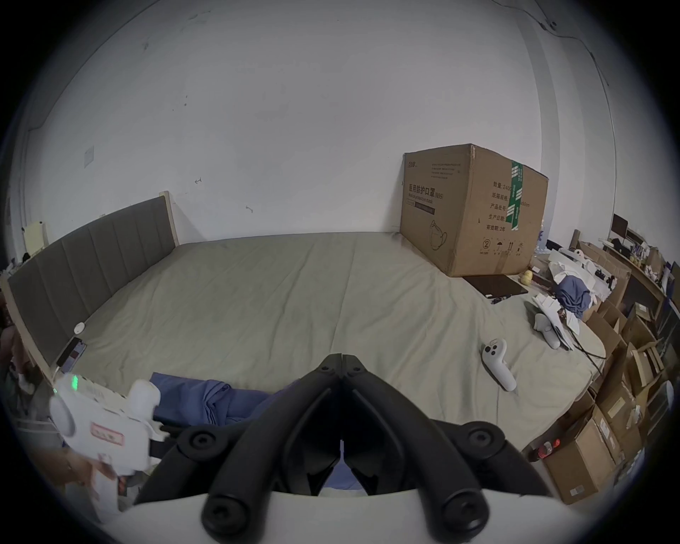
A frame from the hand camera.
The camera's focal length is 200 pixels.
1. Tell me if the point at (x=251, y=366) is beyond 54 centimeters from the camera. Return a boolean.
False
2. Could you check if the point at (x=258, y=181) is closer to the camera than 200 centimeters? Return a boolean.
True
3. Distance from the point at (x=251, y=366) to the point at (x=438, y=298)? Answer in centimeters.
Around 53.9 centimeters.
